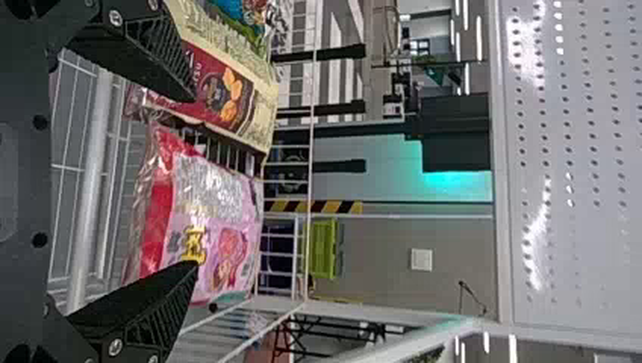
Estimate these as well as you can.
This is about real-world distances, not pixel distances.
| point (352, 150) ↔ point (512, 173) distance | 6 ft |
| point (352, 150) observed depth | 7 ft |
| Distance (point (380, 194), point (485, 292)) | 3 ft |
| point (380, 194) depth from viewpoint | 7 ft |
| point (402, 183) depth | 7 ft |
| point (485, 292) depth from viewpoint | 6 ft |
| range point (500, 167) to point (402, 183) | 6 ft |
